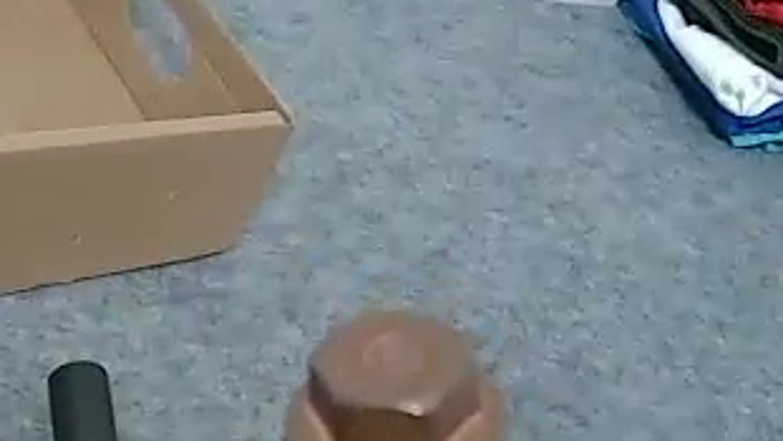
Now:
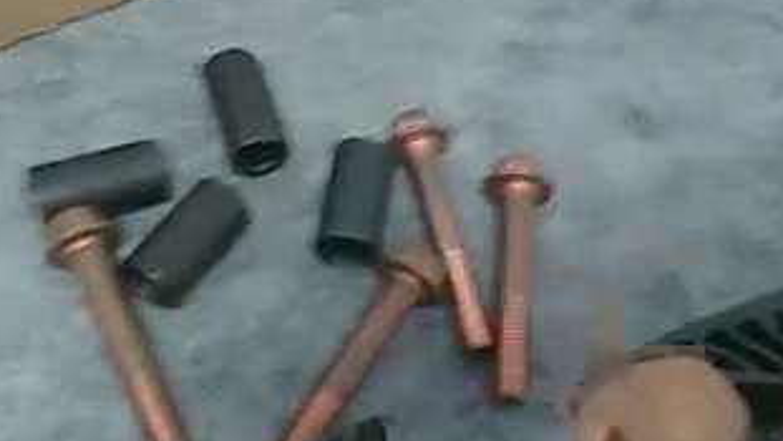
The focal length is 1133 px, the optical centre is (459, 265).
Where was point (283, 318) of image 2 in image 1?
out of view
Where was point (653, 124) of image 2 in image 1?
out of view
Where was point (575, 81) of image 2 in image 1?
out of view
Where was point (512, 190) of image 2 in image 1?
out of view
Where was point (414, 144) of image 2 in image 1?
out of view
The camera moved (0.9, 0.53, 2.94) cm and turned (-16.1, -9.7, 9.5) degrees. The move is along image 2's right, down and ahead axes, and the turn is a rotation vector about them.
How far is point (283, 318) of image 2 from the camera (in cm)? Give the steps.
Match in image 1: out of view, so can't triangulate
Depth ~ 30.1 cm
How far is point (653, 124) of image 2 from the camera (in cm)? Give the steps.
Match in image 1: out of view, so can't triangulate
Depth ~ 35.9 cm
